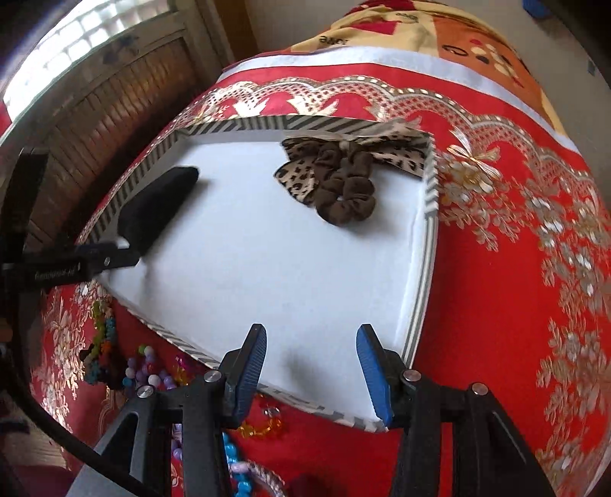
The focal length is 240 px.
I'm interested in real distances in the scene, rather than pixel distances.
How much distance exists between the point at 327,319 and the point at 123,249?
182 mm

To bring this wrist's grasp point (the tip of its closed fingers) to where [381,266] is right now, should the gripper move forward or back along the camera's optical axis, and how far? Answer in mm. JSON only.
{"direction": "forward", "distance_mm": 22}

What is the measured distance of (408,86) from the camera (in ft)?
0.710

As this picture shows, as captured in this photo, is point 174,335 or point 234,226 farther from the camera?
point 234,226

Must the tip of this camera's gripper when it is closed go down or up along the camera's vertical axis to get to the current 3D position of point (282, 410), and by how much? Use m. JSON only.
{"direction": "down", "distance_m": 0.045}

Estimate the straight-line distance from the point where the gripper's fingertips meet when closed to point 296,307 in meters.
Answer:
0.024

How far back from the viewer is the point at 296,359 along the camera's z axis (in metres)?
0.133

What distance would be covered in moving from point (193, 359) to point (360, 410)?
11.0 centimetres

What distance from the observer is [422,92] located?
8.31 inches

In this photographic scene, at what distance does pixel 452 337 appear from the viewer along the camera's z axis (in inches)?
4.91

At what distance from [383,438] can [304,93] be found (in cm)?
37.6

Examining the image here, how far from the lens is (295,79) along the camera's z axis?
0.272m

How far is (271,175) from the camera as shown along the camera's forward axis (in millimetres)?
209

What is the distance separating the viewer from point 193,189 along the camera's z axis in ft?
0.736

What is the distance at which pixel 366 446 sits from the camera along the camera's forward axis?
0.343 feet

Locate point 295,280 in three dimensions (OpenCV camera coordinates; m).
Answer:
(-0.008, 0.006, 0.157)

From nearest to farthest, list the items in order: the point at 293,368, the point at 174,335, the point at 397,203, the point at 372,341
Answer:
the point at 372,341, the point at 293,368, the point at 174,335, the point at 397,203

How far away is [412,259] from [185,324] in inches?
6.64

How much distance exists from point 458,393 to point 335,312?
8.9cm

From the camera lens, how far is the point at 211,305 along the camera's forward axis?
158 mm

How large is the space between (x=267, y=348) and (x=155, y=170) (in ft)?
0.915

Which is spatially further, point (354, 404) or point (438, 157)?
point (438, 157)

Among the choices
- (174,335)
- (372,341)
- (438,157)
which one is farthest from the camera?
(438,157)

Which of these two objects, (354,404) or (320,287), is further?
(320,287)

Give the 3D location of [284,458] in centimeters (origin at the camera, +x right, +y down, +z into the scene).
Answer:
(-1.4, 11.1, 10.7)

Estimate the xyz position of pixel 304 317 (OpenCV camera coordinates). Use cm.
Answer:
(-0.2, 2.9, 14.4)

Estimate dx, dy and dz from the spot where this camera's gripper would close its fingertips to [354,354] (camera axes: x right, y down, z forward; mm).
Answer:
(26, 12, 1)
